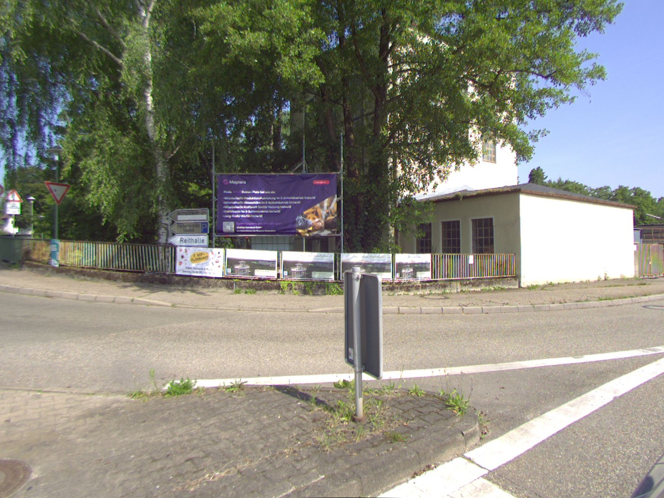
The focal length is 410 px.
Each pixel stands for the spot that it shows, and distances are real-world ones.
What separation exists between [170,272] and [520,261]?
11821mm

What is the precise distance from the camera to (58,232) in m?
22.9

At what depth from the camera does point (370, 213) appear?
43.6 ft

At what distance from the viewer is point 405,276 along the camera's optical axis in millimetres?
11490

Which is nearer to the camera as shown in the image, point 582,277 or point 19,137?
point 19,137

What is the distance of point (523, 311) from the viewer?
932cm

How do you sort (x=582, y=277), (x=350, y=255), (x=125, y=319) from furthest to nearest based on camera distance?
(x=582, y=277)
(x=350, y=255)
(x=125, y=319)

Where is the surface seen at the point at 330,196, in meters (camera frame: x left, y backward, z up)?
(0.03, -11.66, 1.44)

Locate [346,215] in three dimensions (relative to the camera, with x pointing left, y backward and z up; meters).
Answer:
(-0.47, -13.32, 1.06)

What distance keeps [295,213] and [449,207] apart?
26.3 ft

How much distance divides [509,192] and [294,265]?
857 centimetres

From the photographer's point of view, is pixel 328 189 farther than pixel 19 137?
No

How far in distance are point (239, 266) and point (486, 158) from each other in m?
17.6

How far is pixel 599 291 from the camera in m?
12.4

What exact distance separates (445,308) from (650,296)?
735cm

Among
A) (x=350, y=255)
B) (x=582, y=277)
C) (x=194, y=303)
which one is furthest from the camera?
(x=582, y=277)

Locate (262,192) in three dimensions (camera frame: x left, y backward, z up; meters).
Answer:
(1.94, -11.75, 1.54)

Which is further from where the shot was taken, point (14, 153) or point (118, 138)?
point (14, 153)

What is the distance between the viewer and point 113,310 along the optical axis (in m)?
8.70

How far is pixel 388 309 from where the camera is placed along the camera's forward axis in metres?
9.06

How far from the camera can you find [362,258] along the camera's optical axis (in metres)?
11.2

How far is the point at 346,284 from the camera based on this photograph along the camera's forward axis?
11.1 meters

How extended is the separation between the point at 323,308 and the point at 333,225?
3242 millimetres
